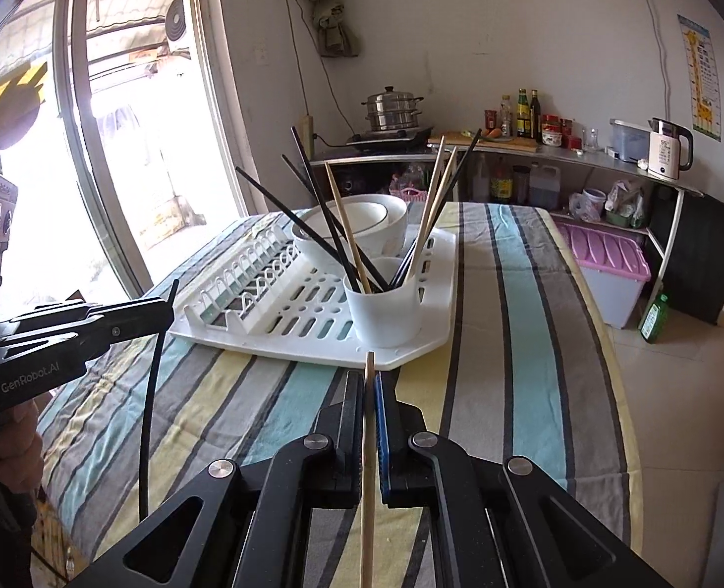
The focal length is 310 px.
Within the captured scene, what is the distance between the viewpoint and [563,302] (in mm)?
301

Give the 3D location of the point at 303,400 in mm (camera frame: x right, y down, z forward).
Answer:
(-53, 95, 260)

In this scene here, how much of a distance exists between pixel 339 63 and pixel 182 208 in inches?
111.95

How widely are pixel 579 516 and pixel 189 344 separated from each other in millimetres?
418

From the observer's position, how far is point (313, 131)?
53.86 inches

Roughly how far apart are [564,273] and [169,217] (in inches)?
159.91

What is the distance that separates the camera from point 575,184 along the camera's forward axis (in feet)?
3.92

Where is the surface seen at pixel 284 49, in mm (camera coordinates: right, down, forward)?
(-379, -1191, 1095)

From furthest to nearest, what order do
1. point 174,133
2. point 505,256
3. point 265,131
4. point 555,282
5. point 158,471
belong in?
point 174,133 → point 265,131 → point 505,256 → point 555,282 → point 158,471

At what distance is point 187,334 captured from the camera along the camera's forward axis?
0.35 metres

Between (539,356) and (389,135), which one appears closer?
(539,356)

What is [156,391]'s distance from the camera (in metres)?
0.29

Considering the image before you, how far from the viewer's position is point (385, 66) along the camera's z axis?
134.1cm

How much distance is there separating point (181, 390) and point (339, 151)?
57.17 inches

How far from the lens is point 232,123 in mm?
1102

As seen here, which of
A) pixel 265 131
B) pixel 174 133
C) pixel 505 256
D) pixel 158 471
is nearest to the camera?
pixel 158 471

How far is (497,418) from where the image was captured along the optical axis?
0.21 metres

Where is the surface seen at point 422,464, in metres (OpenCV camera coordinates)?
(0.016, 0.045, 0.071)

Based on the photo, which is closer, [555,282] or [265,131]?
[555,282]

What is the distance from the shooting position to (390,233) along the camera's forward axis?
34.9 centimetres

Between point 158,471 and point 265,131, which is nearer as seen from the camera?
point 158,471

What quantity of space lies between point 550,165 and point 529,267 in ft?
3.87

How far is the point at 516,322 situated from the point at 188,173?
3.36 m
